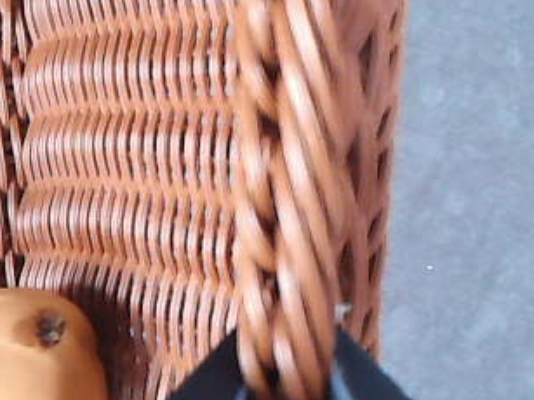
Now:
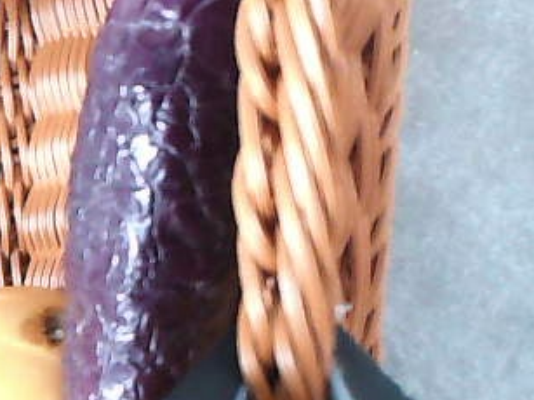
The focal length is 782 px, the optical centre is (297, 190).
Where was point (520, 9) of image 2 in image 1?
hidden
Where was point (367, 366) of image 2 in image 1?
on the gripper
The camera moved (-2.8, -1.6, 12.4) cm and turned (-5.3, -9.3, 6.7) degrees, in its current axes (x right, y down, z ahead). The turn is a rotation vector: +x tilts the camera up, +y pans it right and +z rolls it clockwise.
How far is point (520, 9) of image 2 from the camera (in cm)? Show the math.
In image 1: hidden, so can't triangulate
Depth ≈ 26.2 cm
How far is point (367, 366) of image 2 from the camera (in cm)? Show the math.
In image 1: it moves with the camera, so can't triangulate
Depth ≈ 11.3 cm
